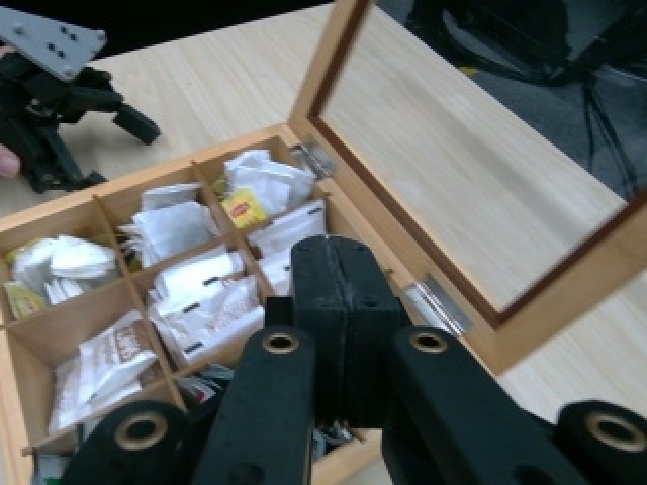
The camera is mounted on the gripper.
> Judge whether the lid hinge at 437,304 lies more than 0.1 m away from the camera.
Yep
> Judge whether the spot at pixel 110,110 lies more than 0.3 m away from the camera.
Yep
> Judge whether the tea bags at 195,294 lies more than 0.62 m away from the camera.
Nope
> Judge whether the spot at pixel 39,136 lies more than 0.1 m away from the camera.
Yep
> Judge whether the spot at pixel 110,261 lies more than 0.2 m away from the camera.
Yep
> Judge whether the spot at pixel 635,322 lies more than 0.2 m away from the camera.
Yep
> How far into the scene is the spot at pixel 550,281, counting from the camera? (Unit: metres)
0.214
